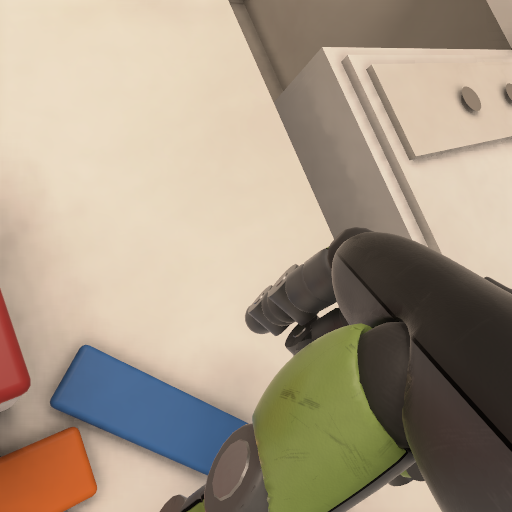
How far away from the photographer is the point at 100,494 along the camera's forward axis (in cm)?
20.0

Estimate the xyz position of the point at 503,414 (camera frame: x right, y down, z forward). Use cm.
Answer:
(3.3, 2.1, 6.2)

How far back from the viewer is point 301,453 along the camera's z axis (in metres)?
0.088

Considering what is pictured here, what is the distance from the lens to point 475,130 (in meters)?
0.449

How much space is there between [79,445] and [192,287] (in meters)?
0.095

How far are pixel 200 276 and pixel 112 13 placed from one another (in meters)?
0.175

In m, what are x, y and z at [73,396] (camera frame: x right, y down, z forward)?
(-0.079, 0.061, 0.199)

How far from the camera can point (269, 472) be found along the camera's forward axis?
93mm

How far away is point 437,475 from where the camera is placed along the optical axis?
69 mm

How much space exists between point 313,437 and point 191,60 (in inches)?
10.99

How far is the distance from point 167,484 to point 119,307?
0.087m

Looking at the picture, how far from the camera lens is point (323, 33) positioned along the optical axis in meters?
1.417

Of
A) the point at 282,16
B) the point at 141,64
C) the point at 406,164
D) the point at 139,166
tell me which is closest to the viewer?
the point at 139,166

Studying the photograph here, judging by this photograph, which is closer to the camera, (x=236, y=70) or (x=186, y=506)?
(x=186, y=506)

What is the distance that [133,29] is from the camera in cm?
29.0

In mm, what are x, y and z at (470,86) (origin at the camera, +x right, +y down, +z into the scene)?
(221, -175, 473)

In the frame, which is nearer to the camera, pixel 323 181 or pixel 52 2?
pixel 52 2

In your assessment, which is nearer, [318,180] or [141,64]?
[141,64]

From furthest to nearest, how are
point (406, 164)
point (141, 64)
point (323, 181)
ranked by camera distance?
point (323, 181)
point (406, 164)
point (141, 64)

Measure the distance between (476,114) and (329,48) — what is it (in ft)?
0.564

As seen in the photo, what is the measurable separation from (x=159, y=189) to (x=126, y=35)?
0.346 ft

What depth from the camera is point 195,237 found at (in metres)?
0.264

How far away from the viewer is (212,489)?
0.105 metres
